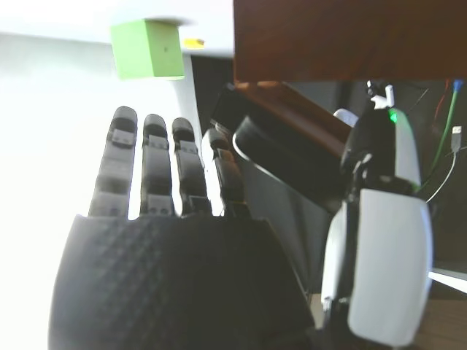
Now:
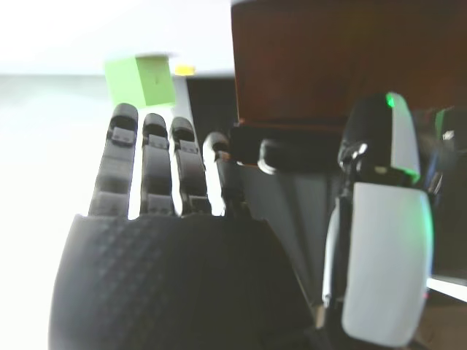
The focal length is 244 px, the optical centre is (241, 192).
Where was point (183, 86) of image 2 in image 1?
[189, 62]
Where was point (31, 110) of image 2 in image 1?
[31, 76]
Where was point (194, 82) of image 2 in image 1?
[199, 59]
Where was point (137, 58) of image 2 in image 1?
[146, 21]
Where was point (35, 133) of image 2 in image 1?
[35, 101]
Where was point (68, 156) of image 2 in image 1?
[68, 128]
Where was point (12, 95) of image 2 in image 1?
[11, 58]
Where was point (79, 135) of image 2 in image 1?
[80, 106]
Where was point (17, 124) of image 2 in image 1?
[17, 90]
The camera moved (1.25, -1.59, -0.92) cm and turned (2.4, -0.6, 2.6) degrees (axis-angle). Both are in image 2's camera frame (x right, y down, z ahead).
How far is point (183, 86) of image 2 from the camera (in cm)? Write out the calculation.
Match in image 1: (189, 62)
Lens distortion: small
Corrected for the turn = (189, 62) rotated by (-2.4, 0.6, -2.6) degrees = (187, 77)
Disparity in y = 77 - 86 = -9 px, too small to triangulate
Depth ≈ 67.8 cm
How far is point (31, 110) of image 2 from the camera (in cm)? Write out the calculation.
Match in image 1: (31, 76)
Lens distortion: too large to triangulate
Depth ≈ 38.3 cm
